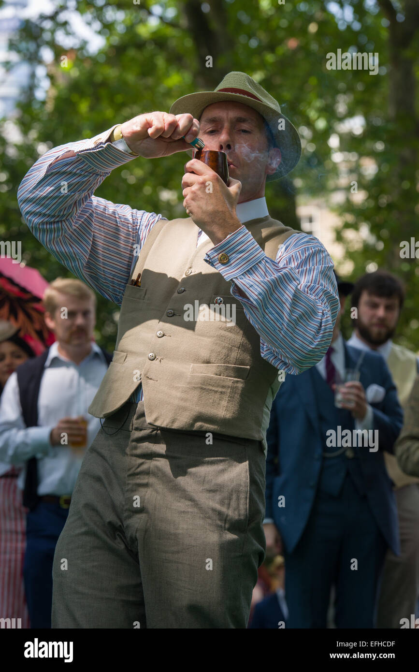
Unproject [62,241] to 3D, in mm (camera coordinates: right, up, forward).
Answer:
(-506, 323, 2639)

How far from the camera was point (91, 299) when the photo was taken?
190 inches

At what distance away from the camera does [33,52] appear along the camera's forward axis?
32.9 feet

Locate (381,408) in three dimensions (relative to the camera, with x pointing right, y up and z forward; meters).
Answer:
(1.04, -0.44, 4.68)

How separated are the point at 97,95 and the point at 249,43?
2348 mm

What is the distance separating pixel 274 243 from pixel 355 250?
422 inches

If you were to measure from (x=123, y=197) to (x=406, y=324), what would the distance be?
13.0 feet

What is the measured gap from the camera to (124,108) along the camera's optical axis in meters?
11.5

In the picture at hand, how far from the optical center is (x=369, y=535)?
429cm

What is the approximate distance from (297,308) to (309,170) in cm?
598

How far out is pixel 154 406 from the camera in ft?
7.57

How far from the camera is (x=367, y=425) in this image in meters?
4.37

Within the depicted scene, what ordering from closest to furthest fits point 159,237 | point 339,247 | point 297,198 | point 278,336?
point 278,336 < point 159,237 < point 297,198 < point 339,247

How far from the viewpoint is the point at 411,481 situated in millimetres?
4855

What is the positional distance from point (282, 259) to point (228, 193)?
290 mm

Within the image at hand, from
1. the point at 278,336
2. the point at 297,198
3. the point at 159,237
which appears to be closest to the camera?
the point at 278,336

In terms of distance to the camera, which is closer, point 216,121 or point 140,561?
point 140,561

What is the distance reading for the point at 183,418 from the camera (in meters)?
2.26

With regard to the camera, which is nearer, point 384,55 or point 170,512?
point 170,512

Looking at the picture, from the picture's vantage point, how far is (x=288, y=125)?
9.21 ft

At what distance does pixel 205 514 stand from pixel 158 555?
0.18 metres

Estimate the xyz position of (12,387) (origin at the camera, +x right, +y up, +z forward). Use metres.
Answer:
(-1.20, -0.32, 4.68)
